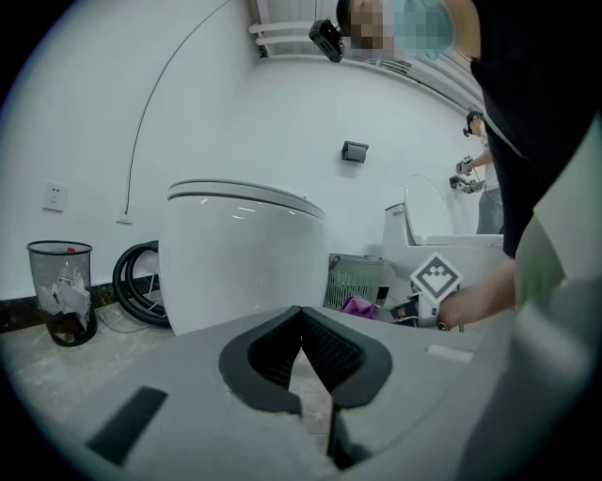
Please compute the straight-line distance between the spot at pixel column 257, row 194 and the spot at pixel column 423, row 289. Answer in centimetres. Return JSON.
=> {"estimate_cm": 27.7}
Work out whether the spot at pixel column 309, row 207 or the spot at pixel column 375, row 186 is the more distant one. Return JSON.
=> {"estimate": "spot at pixel column 375, row 186"}
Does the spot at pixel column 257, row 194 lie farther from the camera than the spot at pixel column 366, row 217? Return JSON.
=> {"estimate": false}
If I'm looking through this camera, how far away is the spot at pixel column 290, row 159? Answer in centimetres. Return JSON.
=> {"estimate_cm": 96.5}
